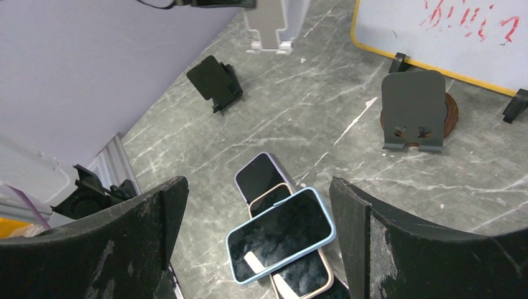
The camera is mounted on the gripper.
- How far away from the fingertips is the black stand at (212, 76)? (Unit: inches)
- 17.0 inches
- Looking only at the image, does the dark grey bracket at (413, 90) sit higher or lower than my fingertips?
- higher
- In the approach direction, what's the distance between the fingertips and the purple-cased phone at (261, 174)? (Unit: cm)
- 16.7 centimeters
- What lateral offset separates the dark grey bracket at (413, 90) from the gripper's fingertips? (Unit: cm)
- right by 17.4 centimeters
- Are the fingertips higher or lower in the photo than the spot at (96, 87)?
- lower
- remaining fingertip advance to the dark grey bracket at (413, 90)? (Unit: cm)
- 17.4 centimeters
